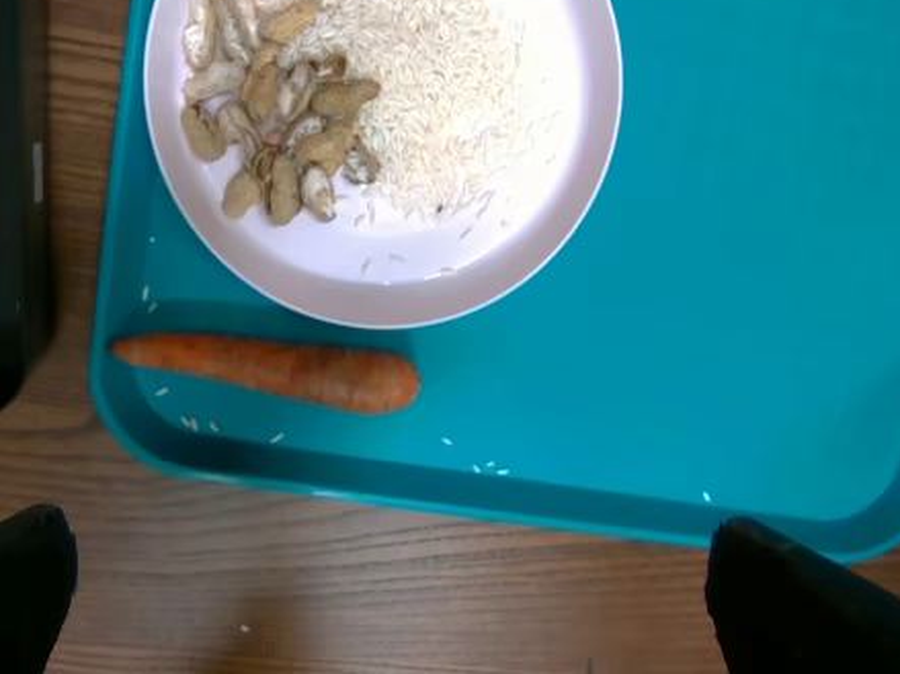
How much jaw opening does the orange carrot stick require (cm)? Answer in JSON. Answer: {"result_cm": 2.0}
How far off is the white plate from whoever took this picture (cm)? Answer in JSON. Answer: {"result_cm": 29.0}
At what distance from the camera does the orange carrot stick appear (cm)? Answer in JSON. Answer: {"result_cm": 27.3}
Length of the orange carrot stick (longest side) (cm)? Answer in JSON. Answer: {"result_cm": 12.5}
